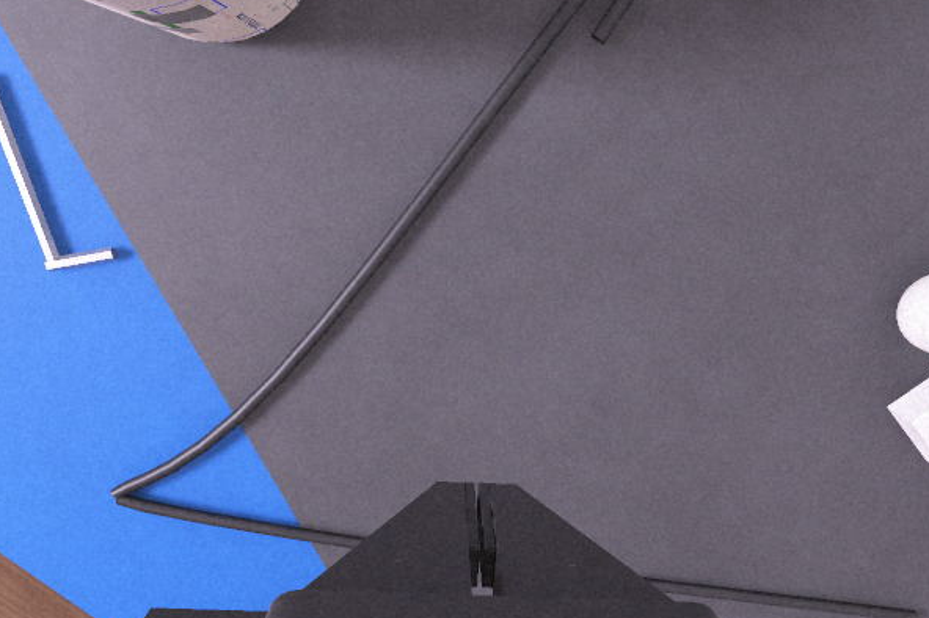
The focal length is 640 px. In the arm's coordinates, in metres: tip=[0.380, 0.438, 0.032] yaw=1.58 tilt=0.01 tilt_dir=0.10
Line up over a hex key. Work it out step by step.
Hex key: pixel (29, 190)
Spot straight below the gripper: (463, 347)
Offset right in the image ≈ -0.153 m
Offset up in the image ≈ 0.053 m
Image right, in the arm's axes = (cos(yaw), sin(yaw)) = (cos(1.58), sin(1.58)) = (-0.009, 1.000)
Image up, in the arm's axes = (-sin(yaw), cos(yaw)) = (-1.000, -0.009)
Move = offset right * image right + offset up * image up = -0.153 * (-0.009, 1.000) + 0.053 * (-1.000, -0.009) = (-0.052, -0.153) m
Goal = tip + move = (0.380, 0.438) + (-0.052, -0.153) = (0.328, 0.285) m
Distance to move = sqrt((-0.052)^2 + (-0.153)^2) = 0.162 m
Lined up before moving (within 0.02 m)? 0.162 >= 0.02, so no
